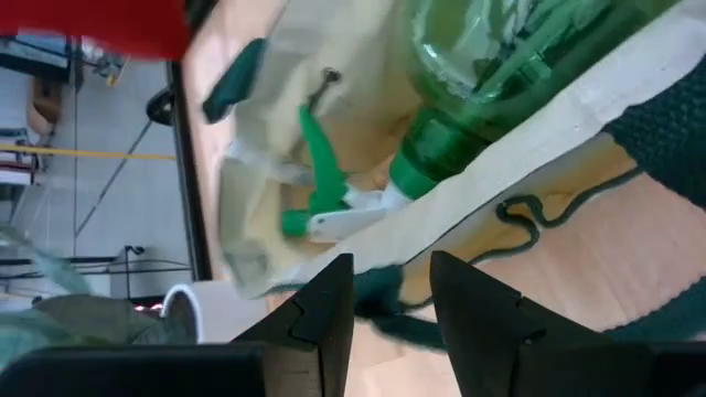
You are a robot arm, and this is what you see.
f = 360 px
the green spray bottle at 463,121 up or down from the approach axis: up
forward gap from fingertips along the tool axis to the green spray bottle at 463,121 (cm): 5
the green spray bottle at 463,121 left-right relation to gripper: right
